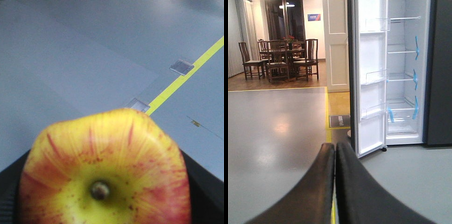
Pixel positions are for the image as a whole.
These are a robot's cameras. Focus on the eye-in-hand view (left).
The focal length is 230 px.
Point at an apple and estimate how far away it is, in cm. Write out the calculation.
Pixel: (106, 172)
Opposite edges: (24, 166), (185, 166)
Size in the image = 185 - 24 = 161 px
Actual size ~ 6.2 cm
Depth = focal length * actual size / size in the image = 230 * 6.2 / 161 = 8.9 cm
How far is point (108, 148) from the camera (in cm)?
8.5
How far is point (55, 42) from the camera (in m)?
1.922
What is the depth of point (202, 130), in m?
1.220
